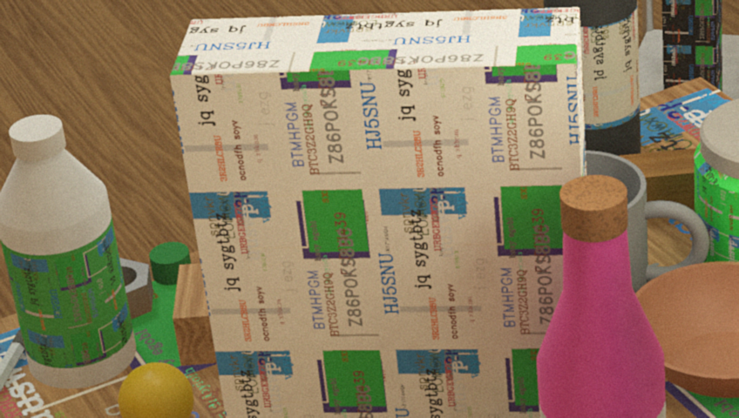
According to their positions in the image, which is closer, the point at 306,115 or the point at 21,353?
the point at 306,115

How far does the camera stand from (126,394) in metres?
1.17

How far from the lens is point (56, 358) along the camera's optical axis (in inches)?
48.19

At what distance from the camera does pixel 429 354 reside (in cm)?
103.0

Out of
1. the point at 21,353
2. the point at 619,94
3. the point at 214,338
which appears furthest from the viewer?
the point at 619,94

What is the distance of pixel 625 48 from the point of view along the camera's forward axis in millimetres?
1331

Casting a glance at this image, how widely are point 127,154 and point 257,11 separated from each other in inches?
17.39

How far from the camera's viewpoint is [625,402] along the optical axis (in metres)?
0.96

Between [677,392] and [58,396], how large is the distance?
1.186ft

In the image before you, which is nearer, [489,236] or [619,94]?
[489,236]

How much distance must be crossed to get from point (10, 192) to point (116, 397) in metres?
0.14

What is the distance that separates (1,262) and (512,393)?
175.1cm

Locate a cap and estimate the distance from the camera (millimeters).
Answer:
[168,261], 1311 millimeters

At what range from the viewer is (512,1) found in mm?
3194

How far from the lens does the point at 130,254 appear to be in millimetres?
2687

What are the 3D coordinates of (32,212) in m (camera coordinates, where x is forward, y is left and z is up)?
(1.176, 0.190, -0.002)

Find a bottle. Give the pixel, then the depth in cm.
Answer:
(63, 261), 118.7 cm

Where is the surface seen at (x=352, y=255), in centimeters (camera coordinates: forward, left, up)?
(100.2, 0.8, -2.2)

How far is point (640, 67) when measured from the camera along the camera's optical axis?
2949 millimetres
